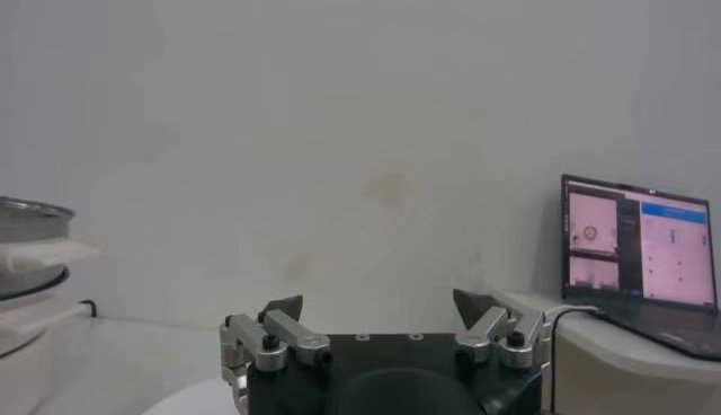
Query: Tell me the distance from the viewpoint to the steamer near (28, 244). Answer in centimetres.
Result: Approx. 34.2 centimetres.
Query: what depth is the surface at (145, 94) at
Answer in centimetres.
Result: Approx. 70.3 centimetres.
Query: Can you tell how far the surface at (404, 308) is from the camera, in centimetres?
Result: Approx. 74.8 centimetres.
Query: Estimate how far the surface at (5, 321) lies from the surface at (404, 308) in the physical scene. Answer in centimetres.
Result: Approx. 59.1 centimetres.
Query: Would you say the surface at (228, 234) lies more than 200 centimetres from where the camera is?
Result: No.
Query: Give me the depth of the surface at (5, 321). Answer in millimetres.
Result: Approx. 316 millimetres.
